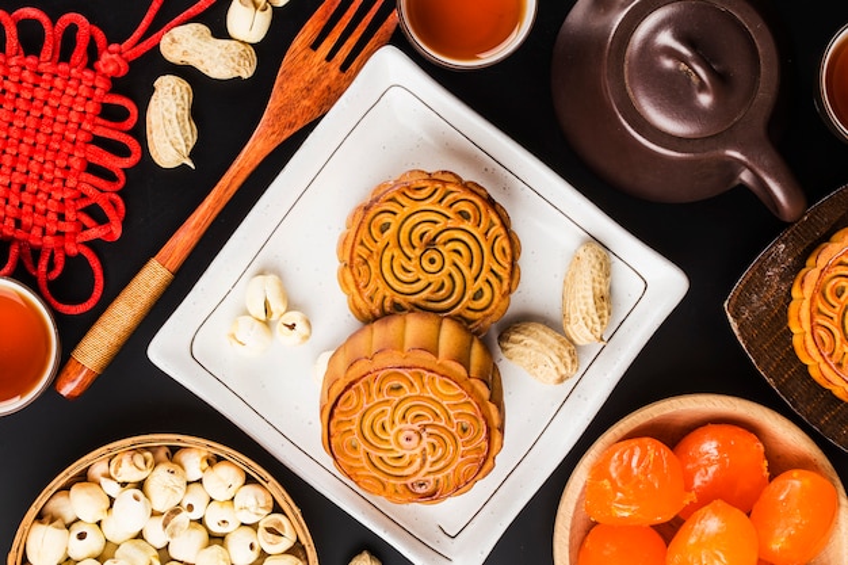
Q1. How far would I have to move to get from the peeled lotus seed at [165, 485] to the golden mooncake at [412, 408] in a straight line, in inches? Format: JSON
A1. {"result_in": 4.0}

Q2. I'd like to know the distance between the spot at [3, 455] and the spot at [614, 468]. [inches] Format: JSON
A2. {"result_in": 9.0}

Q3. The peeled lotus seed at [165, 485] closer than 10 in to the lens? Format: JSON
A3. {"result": false}

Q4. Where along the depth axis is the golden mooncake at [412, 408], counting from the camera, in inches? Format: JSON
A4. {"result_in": 20.7}

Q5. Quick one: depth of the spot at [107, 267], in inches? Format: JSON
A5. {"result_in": 22.4}

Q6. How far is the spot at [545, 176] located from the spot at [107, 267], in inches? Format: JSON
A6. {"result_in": 6.5}

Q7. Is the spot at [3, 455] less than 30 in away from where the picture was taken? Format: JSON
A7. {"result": true}

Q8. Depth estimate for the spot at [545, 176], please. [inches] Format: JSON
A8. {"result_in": 21.8}

